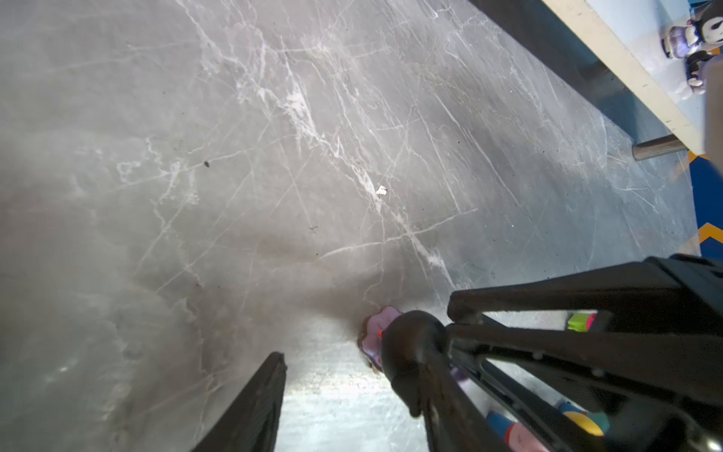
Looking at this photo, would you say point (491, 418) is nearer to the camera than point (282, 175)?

No

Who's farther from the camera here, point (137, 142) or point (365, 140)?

Point (365, 140)

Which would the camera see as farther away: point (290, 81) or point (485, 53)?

Point (485, 53)

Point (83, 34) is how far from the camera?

About 4.1 inches

